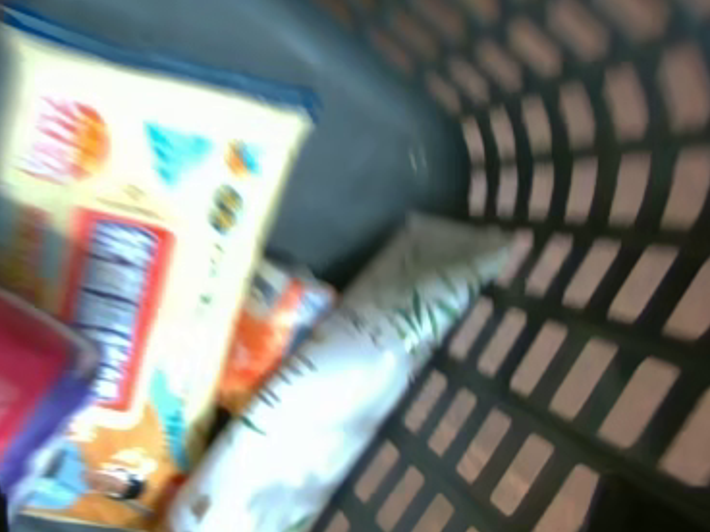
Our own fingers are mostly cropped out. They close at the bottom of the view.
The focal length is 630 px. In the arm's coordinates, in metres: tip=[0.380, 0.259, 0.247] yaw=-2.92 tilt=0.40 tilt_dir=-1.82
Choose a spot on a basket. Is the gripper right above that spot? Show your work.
Basket: pixel (614, 95)
Going straight down, the gripper lands at: (203, 319)
Offset right in the image ~ 0.138 m
Offset up in the image ~ 0.089 m
Image right, in the arm's axes = (cos(yaw), sin(yaw)) = (cos(-2.92), sin(-2.92)) = (-0.976, -0.220)
Image up, in the arm's axes = (-sin(yaw), cos(yaw)) = (0.220, -0.976)
Move = offset right * image right + offset up * image up = 0.138 * (-0.976, -0.220) + 0.089 * (0.220, -0.976) = (-0.115, -0.117) m
New position = tip + move = (0.380, 0.259) + (-0.115, -0.117) = (0.265, 0.142) m
Distance to move = sqrt((-0.115)**2 + (-0.117)**2) = 0.164 m
Lined up (within 0.02 m)? 0.164 >= 0.02, so no
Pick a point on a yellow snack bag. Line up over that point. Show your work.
Yellow snack bag: pixel (147, 147)
Going straight down, the gripper lands at: (203, 319)
Offset right in the image ~ -0.023 m
Offset up in the image ~ 0.076 m
Image right, in the arm's axes = (cos(yaw), sin(yaw)) = (cos(-2.92), sin(-2.92)) = (-0.976, -0.220)
Image up, in the arm's axes = (-sin(yaw), cos(yaw)) = (0.220, -0.976)
Move = offset right * image right + offset up * image up = -0.023 * (-0.976, -0.220) + 0.076 * (0.220, -0.976) = (0.039, -0.069) m
New position = tip + move = (0.380, 0.259) + (0.039, -0.069) = (0.419, 0.190) m
Distance to move = sqrt(0.039**2 + (-0.069)**2) = 0.079 m
Lined up to begin with (within 0.02 m)? 0.079 >= 0.02, so no
